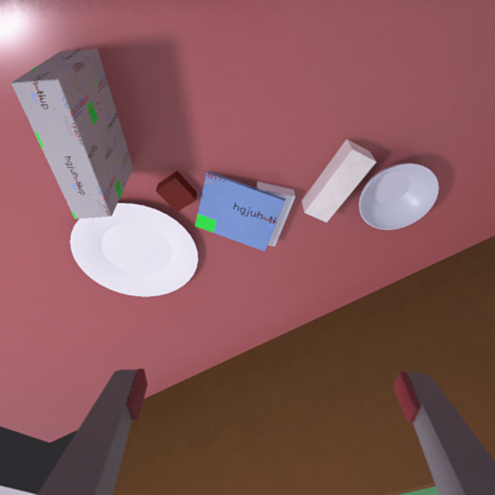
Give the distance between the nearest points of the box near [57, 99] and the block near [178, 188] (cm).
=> 4
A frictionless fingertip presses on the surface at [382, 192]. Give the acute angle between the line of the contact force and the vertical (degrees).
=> 0
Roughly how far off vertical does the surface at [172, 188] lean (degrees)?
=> 90
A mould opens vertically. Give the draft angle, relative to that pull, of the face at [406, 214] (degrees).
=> 40
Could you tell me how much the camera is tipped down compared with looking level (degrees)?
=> 49
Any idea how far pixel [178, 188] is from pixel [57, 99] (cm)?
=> 18
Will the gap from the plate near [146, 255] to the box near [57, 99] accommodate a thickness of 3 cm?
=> yes
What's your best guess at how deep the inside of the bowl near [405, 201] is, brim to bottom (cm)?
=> 3
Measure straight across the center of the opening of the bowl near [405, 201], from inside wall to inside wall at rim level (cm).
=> 10
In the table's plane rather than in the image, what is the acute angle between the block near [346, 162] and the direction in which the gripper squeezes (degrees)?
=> 63
